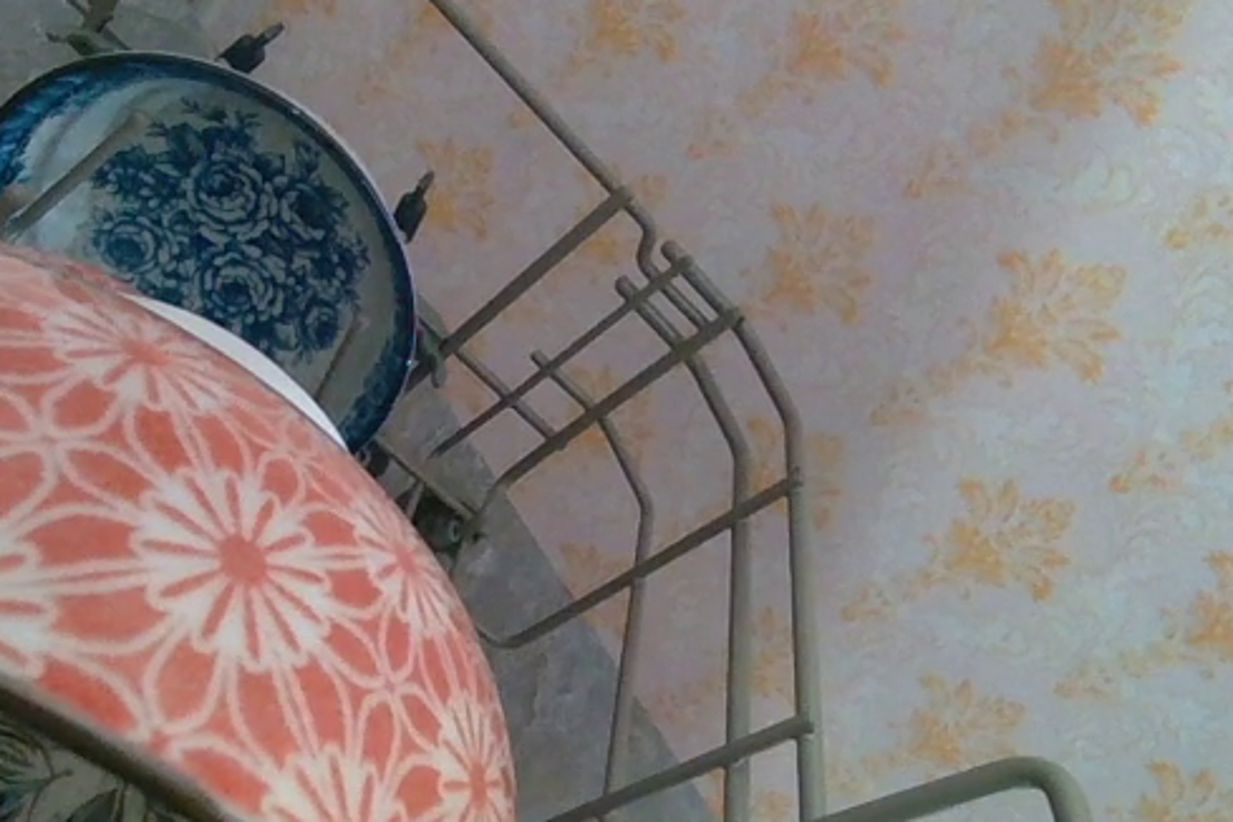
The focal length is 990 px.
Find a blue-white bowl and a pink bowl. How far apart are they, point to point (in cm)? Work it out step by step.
Blue-white bowl: at (208, 230), depth ≈ 28.5 cm
Pink bowl: at (71, 508), depth ≈ 5.4 cm
Difference in the image plane ≈ 10.5 cm
Depth difference = 28.5 - 5.4 = 23.1 cm
Total distance = √(difference in the image plane² + depth difference²) = √(10.5² + 23.1²) = 25.4 cm
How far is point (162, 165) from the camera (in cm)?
27.1
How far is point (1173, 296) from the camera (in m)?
0.364
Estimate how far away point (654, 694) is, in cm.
52.1
